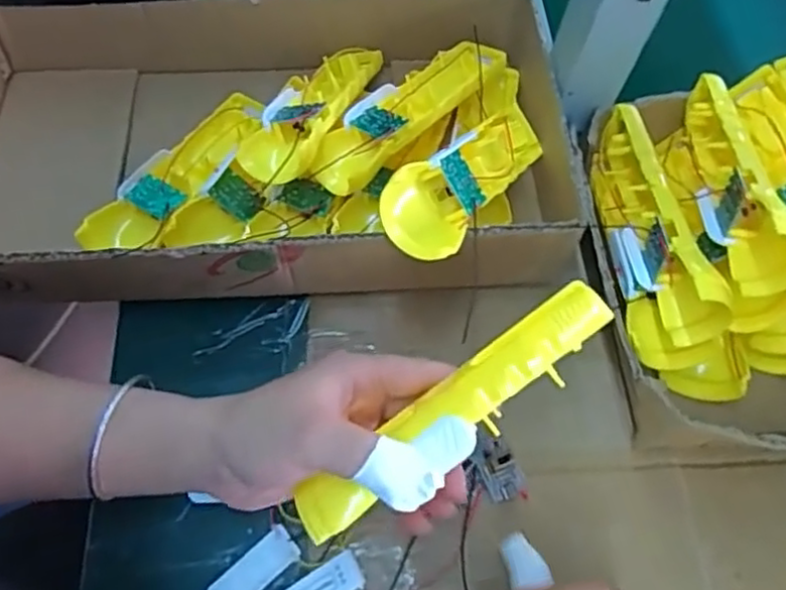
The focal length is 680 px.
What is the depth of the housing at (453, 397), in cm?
29.9
